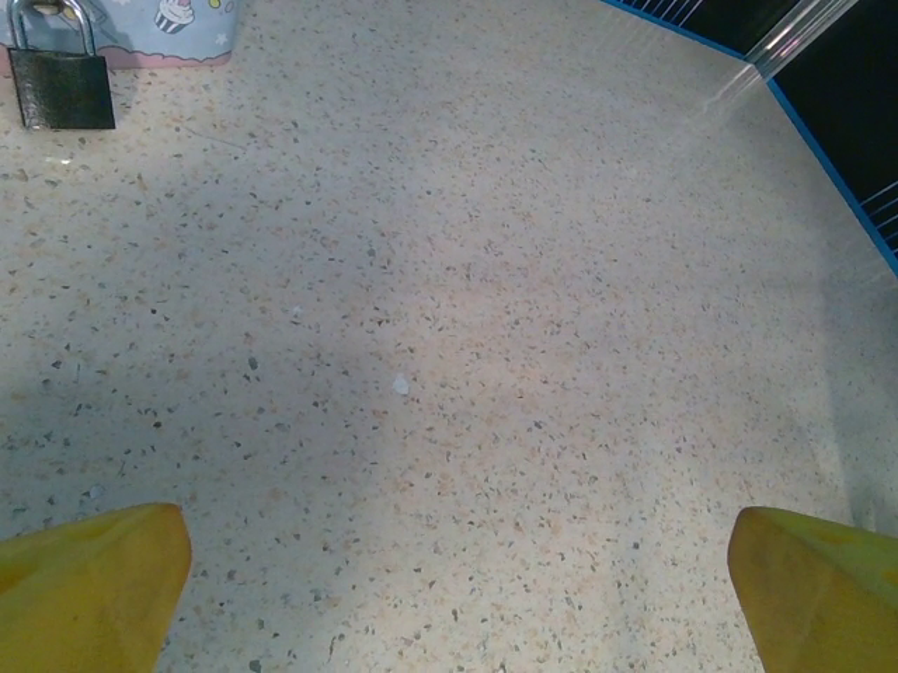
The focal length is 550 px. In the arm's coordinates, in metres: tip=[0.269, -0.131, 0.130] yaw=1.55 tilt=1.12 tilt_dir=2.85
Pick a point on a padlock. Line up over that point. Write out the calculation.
Padlock: at (61, 87)
Spot straight below the gripper: (287, 609)
Gap right in the image ≈ -0.125 m
Gap up in the image ≈ 0.172 m
Image right, in the arm's axes = (cos(yaw), sin(yaw)) = (cos(1.55), sin(1.55)) = (0.021, 1.000)
Image up, in the arm's axes = (-sin(yaw), cos(yaw)) = (-1.000, 0.021)
Move = gap right · image right + gap up · image up = -0.125 · (0.021, 1.000) + 0.172 · (-1.000, 0.021) = (-0.175, -0.121) m
Target = tip + move = (0.269, -0.131) + (-0.175, -0.121) = (0.094, -0.252) m
Length of the move = √((-0.175)² + (-0.121)²) = 0.213 m
Lined up already (within 0.02 m)? 0.213 ≥ 0.02, so no
